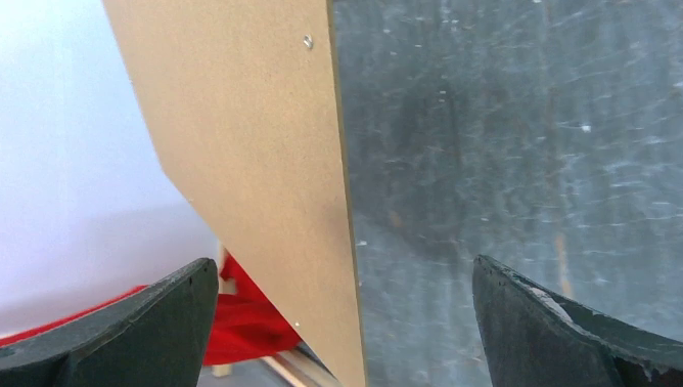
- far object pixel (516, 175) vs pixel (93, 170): pixel (93, 170)
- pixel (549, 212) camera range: 333 mm
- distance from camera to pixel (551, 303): 99 mm
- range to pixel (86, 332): 85 mm
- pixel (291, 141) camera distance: 198 mm
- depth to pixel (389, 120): 458 mm
